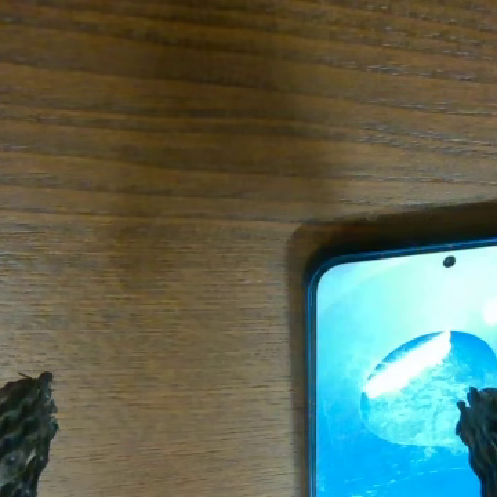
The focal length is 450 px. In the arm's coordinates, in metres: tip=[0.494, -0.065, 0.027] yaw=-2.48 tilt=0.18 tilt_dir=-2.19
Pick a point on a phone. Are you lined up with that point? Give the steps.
Phone: at (434, 318)
Where the gripper would land: (243, 322)
Gap right in the picture ≈ 0.052 m
Gap up in the picture ≈ 0.002 m
Picture right, in the arm's axes = (cos(yaw), sin(yaw)) = (cos(-2.48), sin(-2.48)) = (-0.789, -0.614)
Picture up, in the arm's axes = (-sin(yaw), cos(yaw)) = (0.614, -0.789)
Move = gap right × picture right + gap up × picture up = 0.052 × (-0.789, -0.614) + 0.002 × (0.614, -0.789) = (-0.040, -0.034) m
Target = tip + move = (0.494, -0.065) + (-0.040, -0.034) = (0.454, -0.099) m
Distance to move = √((-0.040)² + (-0.034)²) = 0.052 m
Lined up (within 0.02 m)? 0.052 ≥ 0.02, so no
